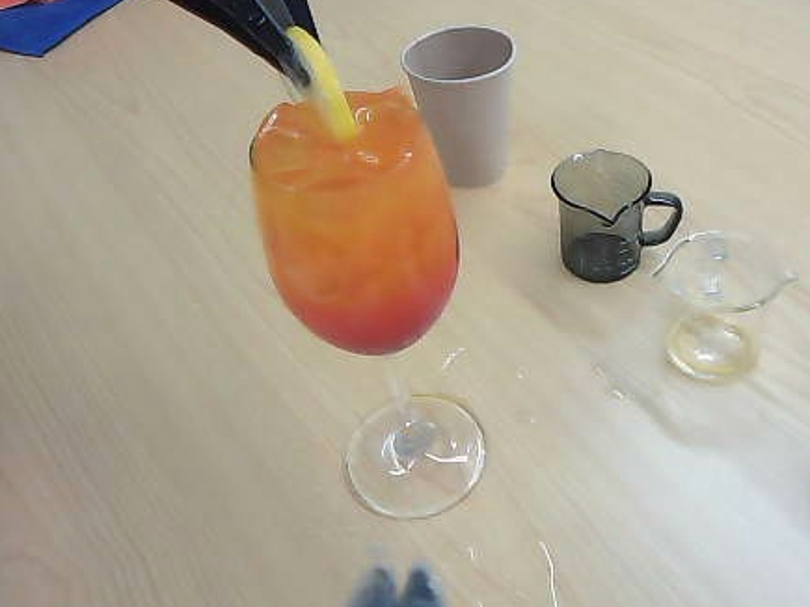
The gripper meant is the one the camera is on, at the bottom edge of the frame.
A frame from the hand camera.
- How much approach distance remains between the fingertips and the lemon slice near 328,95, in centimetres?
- The lemon slice near 328,95: 22.9 centimetres.
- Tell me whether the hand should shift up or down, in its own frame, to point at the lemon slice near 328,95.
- Move the gripper down.
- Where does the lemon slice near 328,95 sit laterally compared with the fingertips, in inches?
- My estimate is 2.0 inches to the left.
